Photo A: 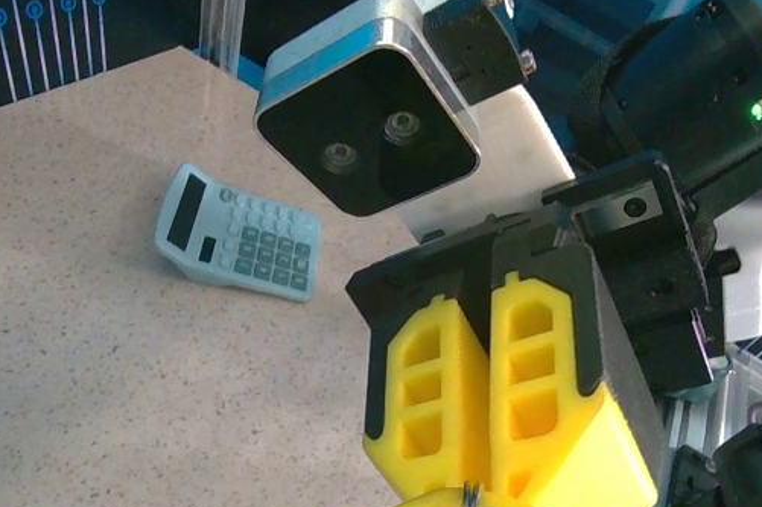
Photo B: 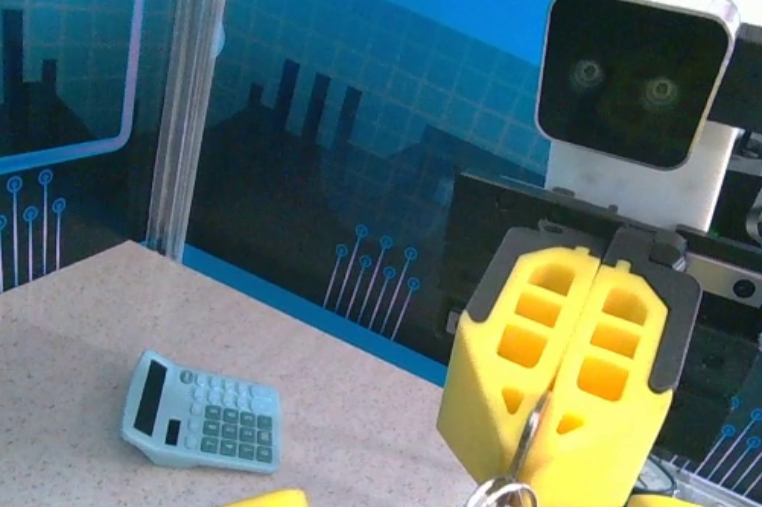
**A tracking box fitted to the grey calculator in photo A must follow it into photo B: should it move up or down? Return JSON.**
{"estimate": "down"}

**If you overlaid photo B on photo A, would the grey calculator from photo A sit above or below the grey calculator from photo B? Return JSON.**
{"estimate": "above"}

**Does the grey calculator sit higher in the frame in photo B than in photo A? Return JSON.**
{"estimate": "no"}

